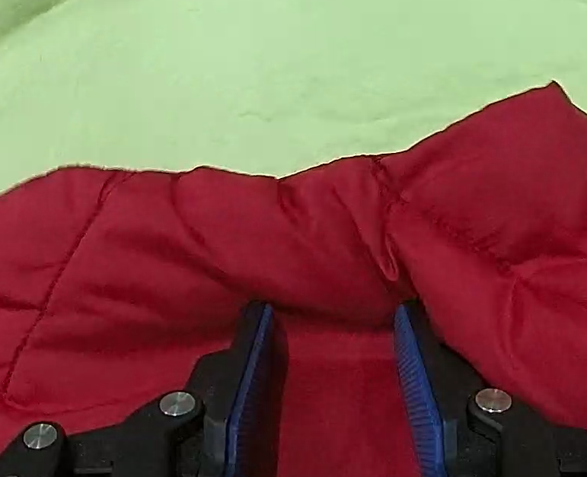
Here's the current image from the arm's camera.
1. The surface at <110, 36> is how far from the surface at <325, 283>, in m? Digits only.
0.278
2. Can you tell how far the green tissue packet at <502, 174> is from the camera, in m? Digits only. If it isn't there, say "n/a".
n/a
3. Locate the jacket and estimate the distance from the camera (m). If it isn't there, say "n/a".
<553, 250>, 0.109m
